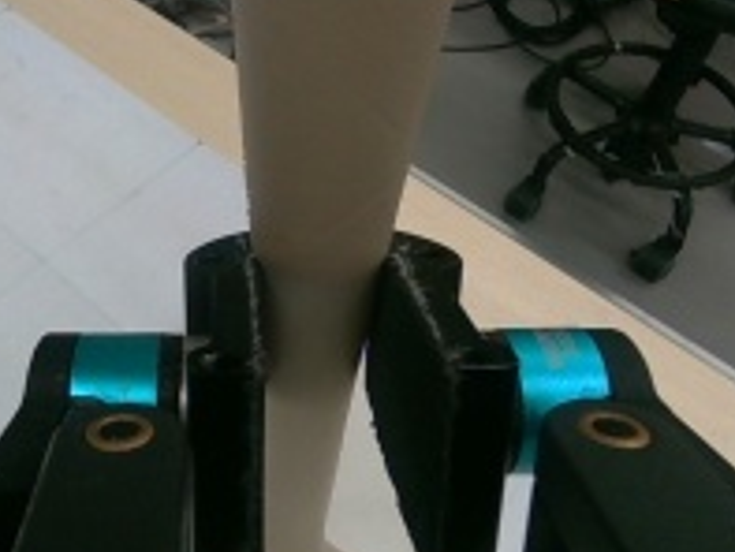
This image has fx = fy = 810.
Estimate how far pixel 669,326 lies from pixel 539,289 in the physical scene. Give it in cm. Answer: 91.2 cm
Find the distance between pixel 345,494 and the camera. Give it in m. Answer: 0.380 m
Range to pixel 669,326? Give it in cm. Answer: 133.2 cm
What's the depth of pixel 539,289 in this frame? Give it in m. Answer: 0.495 m
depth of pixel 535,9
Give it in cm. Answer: 174.9 cm
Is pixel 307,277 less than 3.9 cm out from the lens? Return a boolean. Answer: false
